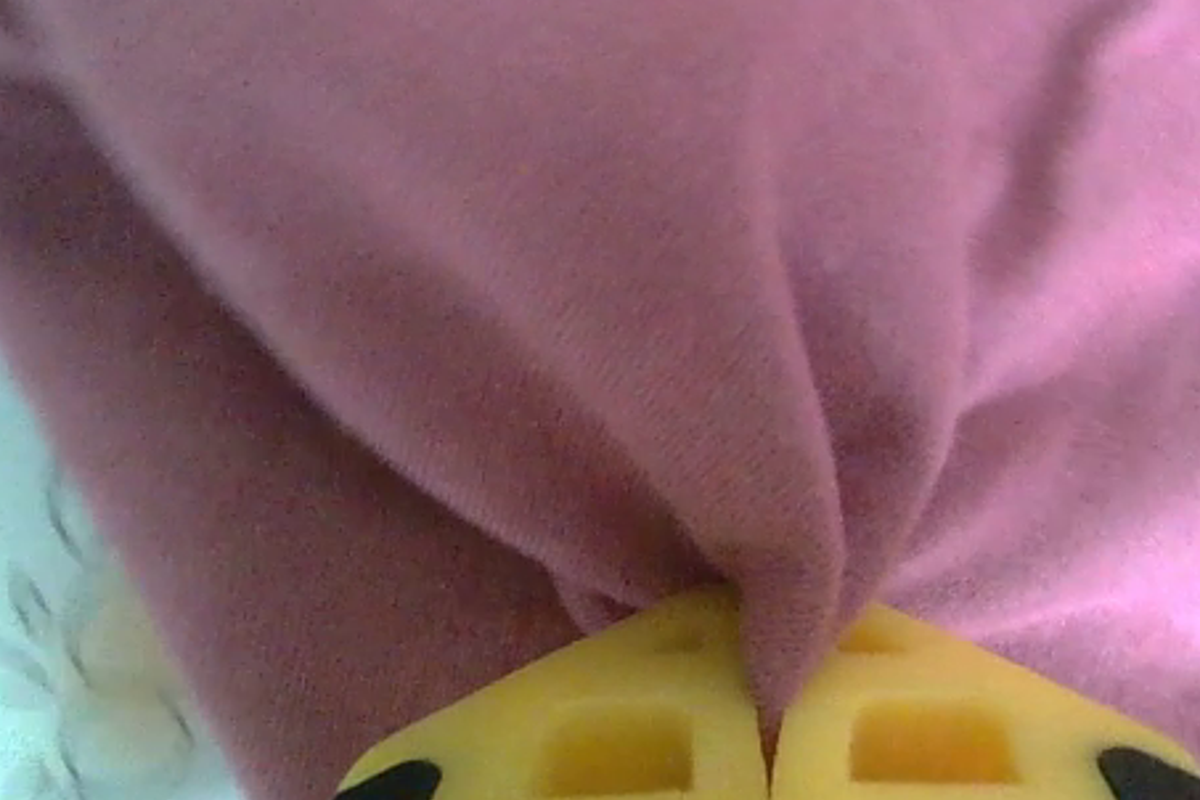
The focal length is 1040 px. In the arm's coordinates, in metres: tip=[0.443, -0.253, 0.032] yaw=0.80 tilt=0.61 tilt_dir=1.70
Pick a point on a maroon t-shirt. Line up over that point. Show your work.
Maroon t-shirt: at (687, 101)
Spot straight below the gripper: (750, 625)
Gap right in the image ~ -0.005 m
Gap up in the image ~ 0.050 m
Image right, in the arm's axes = (cos(yaw), sin(yaw)) = (cos(0.80), sin(0.80)) = (0.697, 0.717)
Image up, in the arm's axes = (-sin(yaw), cos(yaw)) = (-0.717, 0.697)
Move = gap right * image right + gap up * image up = -0.005 * (0.697, 0.717) + 0.050 * (-0.717, 0.697) = (-0.039, 0.031) m
New position = tip + move = (0.443, -0.253) + (-0.039, 0.031) = (0.404, -0.222) m
Length of the move = sqrt((-0.039)**2 + 0.031**2) = 0.050 m
Lined up before moving (within 0.02 m)? 0.050 >= 0.02, so no
